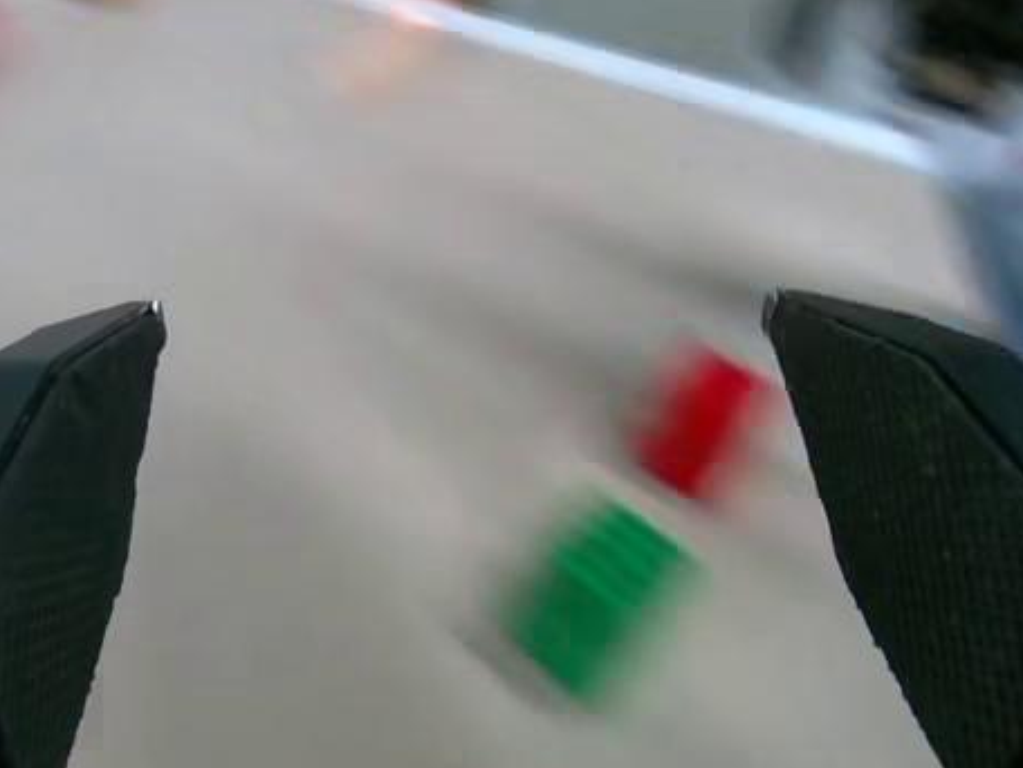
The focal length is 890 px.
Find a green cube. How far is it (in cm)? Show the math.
Location: (611, 564)
Endpoints: (539, 665), (641, 520)
Apparent span = sqrt((641 - 539)^2 + (665 - 520)^2) = 177 px
Real span ≈ 4.5 cm
Depth = focal length * real span / apparent span = 890 * 4.5 / 177 = 22.6 cm
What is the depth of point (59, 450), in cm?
7.2
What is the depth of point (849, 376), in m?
0.085
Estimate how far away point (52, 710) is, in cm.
7.0
